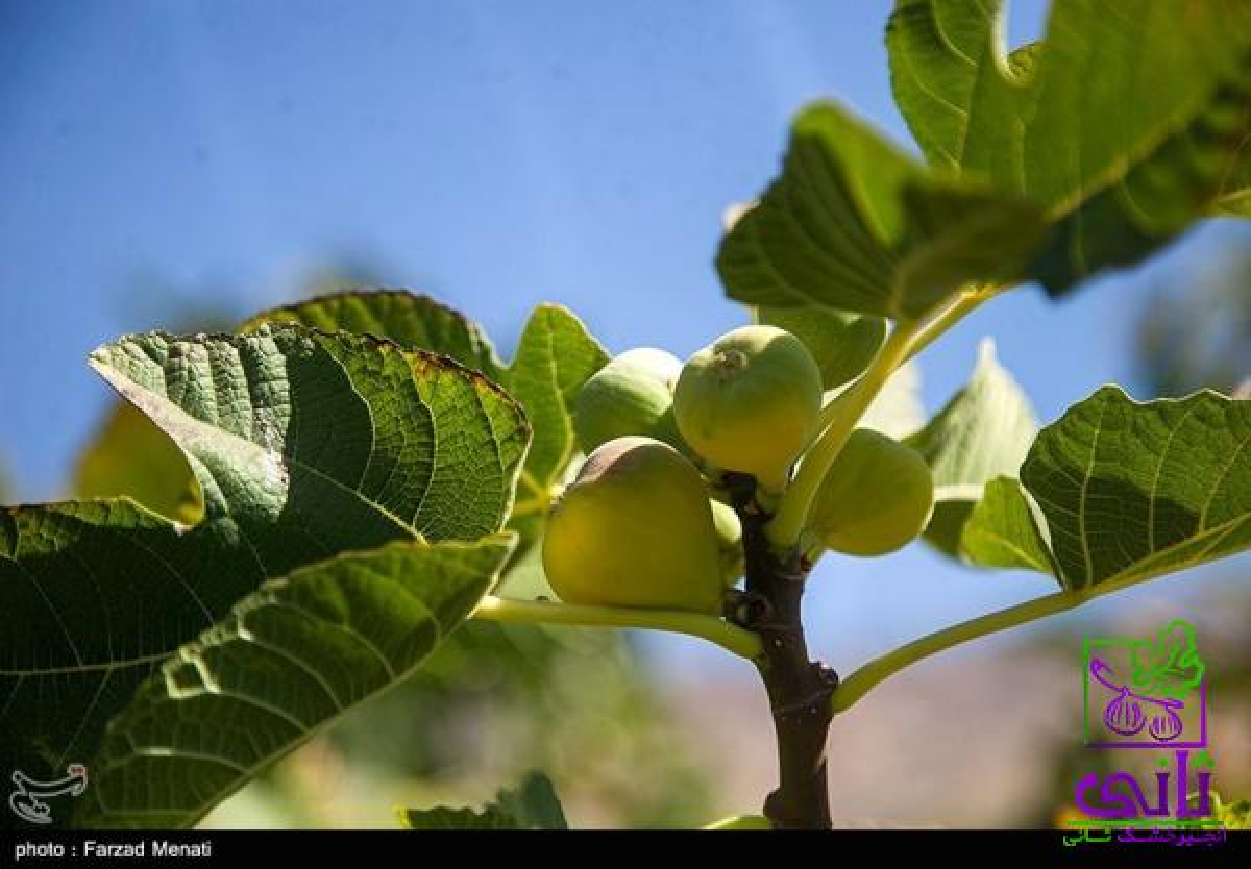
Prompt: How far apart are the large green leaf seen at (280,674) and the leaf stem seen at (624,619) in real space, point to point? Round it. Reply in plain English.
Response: About 9 cm, straight-line.

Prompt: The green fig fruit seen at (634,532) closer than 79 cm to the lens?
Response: yes

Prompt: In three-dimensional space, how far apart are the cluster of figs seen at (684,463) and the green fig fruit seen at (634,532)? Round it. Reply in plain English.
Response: That's roughly 2 cm.

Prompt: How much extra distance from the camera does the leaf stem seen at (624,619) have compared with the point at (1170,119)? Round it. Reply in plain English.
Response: About 9 cm further away.

